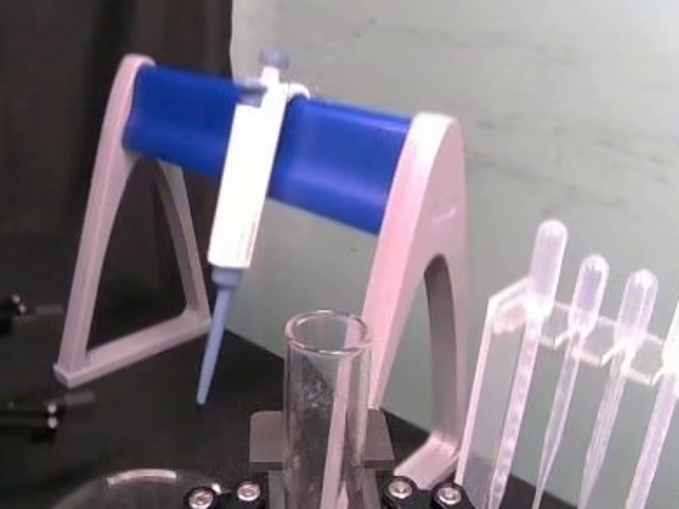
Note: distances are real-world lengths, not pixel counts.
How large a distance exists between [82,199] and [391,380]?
49.0 centimetres

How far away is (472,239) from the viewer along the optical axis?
83.5cm

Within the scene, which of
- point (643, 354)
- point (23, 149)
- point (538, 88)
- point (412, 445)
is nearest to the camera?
point (643, 354)

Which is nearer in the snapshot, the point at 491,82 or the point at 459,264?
the point at 459,264

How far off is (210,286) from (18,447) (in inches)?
20.36

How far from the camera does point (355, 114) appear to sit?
409 mm

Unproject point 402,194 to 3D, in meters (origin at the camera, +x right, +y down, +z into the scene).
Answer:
(0.033, -0.033, 0.379)

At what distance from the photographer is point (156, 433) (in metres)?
0.543

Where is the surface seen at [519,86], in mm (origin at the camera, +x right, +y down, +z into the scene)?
(190, -181, 746)

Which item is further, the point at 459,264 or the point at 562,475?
the point at 562,475

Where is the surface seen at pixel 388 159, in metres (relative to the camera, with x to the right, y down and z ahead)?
(0.027, -0.054, 0.394)

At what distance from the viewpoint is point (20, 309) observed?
45.0 centimetres

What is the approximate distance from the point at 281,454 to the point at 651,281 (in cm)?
25.3

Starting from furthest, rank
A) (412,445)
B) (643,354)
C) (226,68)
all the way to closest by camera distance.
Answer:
(226,68) → (412,445) → (643,354)

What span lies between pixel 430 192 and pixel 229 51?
25.86 inches

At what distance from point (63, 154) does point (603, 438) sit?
0.726m

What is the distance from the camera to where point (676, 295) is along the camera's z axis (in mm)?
719

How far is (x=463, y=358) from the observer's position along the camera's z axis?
0.487 m

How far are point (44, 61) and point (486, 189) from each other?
55.1 centimetres

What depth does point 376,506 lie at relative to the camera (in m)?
0.143

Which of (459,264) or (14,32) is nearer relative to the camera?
(459,264)

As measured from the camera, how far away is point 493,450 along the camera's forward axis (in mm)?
412

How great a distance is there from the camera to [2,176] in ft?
2.694
